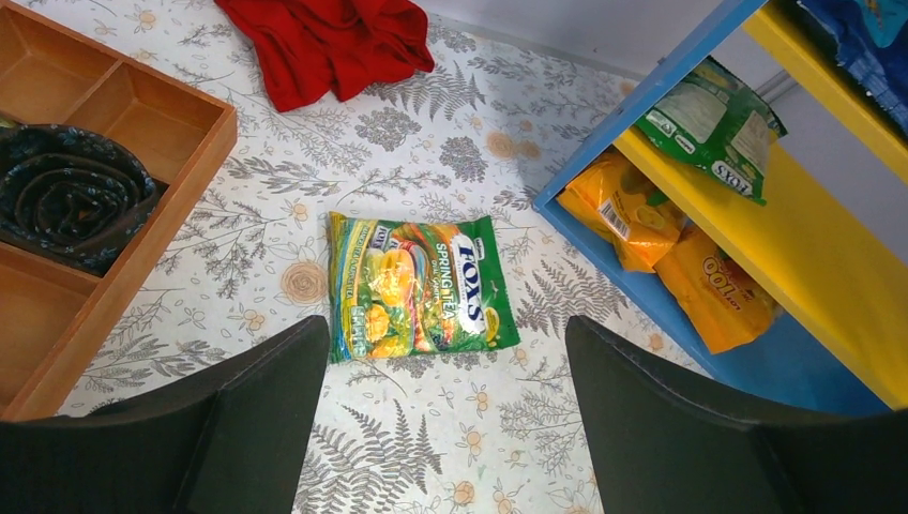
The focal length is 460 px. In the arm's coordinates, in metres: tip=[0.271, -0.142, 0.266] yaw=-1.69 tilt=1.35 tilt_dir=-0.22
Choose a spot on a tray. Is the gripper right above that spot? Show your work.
Tray: pixel (71, 82)
Spot straight below the gripper: (325, 416)
Gap right in the image ≈ -0.241 m
Gap up in the image ≈ 0.256 m
Image right, in the arm's axes = (cos(yaw), sin(yaw)) = (cos(-1.69), sin(-1.69)) = (-0.119, -0.993)
Image up, in the arm's axes = (-sin(yaw), cos(yaw)) = (0.993, -0.119)
Move = gap right × image right + gap up × image up = -0.241 × (-0.119, -0.993) + 0.256 × (0.993, -0.119) = (0.283, 0.209) m
New position = tip + move = (0.271, -0.142) + (0.283, 0.209) = (0.554, 0.067) m
Length of the move = √(0.283² + 0.209²) = 0.352 m
Lined up (within 0.02 m)? 0.352 ≥ 0.02, so no
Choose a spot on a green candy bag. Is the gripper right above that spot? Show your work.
Green candy bag: pixel (418, 277)
Spot straight below the gripper: (325, 416)
Gap right in the image ≈ 0.062 m
Gap up in the image ≈ 0.118 m
Image right, in the arm's axes = (cos(yaw), sin(yaw)) = (cos(-1.69), sin(-1.69)) = (-0.119, -0.993)
Image up, in the arm's axes = (-sin(yaw), cos(yaw)) = (0.993, -0.119)
Move = gap right × image right + gap up × image up = 0.062 × (-0.119, -0.993) + 0.118 × (0.993, -0.119) = (0.110, -0.076) m
New position = tip + move = (0.271, -0.142) + (0.110, -0.076) = (0.381, -0.218) m
Length of the move = √(0.110² + (-0.076)²) = 0.134 m
Lined up (within 0.02 m)? 0.134 ≥ 0.02, so no
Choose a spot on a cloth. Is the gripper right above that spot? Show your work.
Cloth: pixel (338, 45)
Spot straight below the gripper: (325, 416)
Gap right in the image ≈ -0.035 m (measured in the arm's xy plane; from this camera angle, the point appears right of the landing spot)
Gap up in the image ≈ 0.359 m
Image right, in the arm's axes = (cos(yaw), sin(yaw)) = (cos(-1.69), sin(-1.69)) = (-0.119, -0.993)
Image up, in the arm's axes = (-sin(yaw), cos(yaw)) = (0.993, -0.119)
Move = gap right × image right + gap up × image up = -0.035 × (-0.119, -0.993) + 0.359 × (0.993, -0.119) = (0.361, -0.008) m
New position = tip + move = (0.271, -0.142) + (0.361, -0.008) = (0.632, -0.150) m
Length of the move = √(0.361² + (-0.008)²) = 0.361 m
Lined up (within 0.02 m)? 0.361 ≥ 0.02, so no
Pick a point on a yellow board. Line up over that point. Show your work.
Yellow board: pixel (812, 69)
Spot straight below the gripper: (325, 416)
Gap right in the image ≈ 0.252 m
Gap up in the image ≈ 0.201 m
Image right, in the arm's axes = (cos(yaw), sin(yaw)) = (cos(-1.69), sin(-1.69)) = (-0.119, -0.993)
Image up, in the arm's axes = (-sin(yaw), cos(yaw)) = (0.993, -0.119)
Move = gap right × image right + gap up × image up = 0.252 × (-0.119, -0.993) + 0.201 × (0.993, -0.119) = (0.170, -0.274) m
New position = tip + move = (0.271, -0.142) + (0.170, -0.274) = (0.441, -0.416) m
Length of the move = √(0.170² + (-0.274)²) = 0.322 m
Lined up already (within 0.02 m)? 0.322 ≥ 0.02, so no
